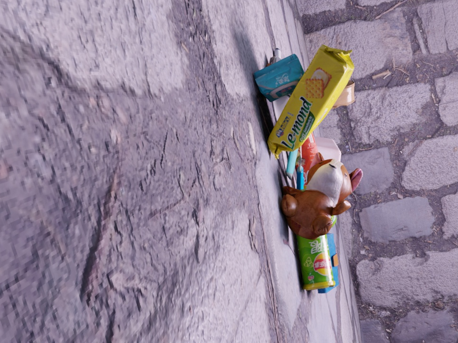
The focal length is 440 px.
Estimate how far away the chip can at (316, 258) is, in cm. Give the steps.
Edge pixels: (318, 236), (326, 289)
Real span across the line of sight ≈ 11.8 cm
Apparent span = √((326 − 318)² + (289 − 236)²) = 54 px
Depth = focal length × real span / apparent span = 440 × 11.8 / 54 = 96.1 cm
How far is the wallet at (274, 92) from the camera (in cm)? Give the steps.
Edge pixels: (275, 54), (277, 98)
Real span across the line of sight ≈ 10.2 cm
Apparent span = √((277 − 275)² + (98 − 54)²) = 44 px
Depth = focal length × real span / apparent span = 440 × 10.2 / 44 = 102.0 cm
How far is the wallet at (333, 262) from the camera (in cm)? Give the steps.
Edge pixels: (333, 233), (323, 293)
Real span across the line of sight ≈ 14.6 cm
Apparent span = √((333 − 323)² + (293 − 233)²) = 61 px
Depth = focal length × real span / apparent span = 440 × 14.6 / 61 = 105.3 cm
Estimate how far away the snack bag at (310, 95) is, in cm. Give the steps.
Edge pixels: (342, 50), (277, 157)
Real span across the line of sight ≈ 25.2 cm
Apparent span = √((342 − 277)² + (157 − 50)²) = 125 px
Depth = focal length × real span / apparent span = 440 × 25.2 / 125 = 88.7 cm
